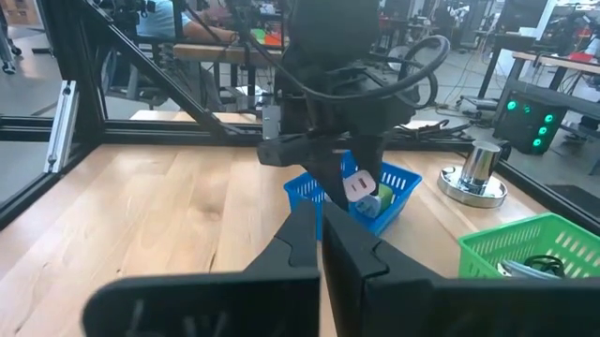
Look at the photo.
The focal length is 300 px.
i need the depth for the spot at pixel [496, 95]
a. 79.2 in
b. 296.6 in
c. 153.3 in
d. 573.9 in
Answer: c
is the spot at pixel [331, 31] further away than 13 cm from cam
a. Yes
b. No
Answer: a
